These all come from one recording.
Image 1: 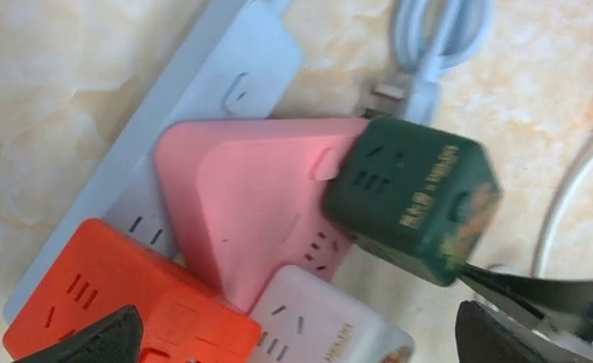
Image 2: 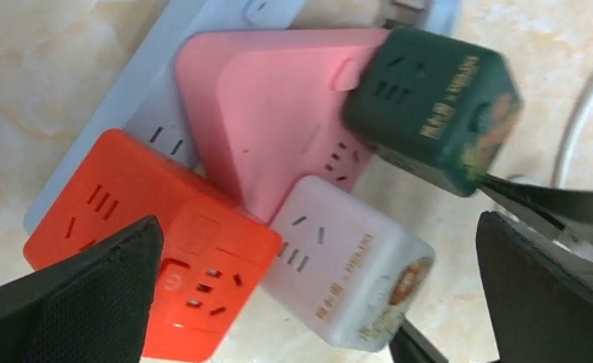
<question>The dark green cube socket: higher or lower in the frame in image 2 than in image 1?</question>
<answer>Higher</answer>
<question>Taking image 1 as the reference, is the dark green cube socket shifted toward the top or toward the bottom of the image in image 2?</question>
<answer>Toward the top</answer>
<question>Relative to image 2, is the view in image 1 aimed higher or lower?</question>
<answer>Higher</answer>
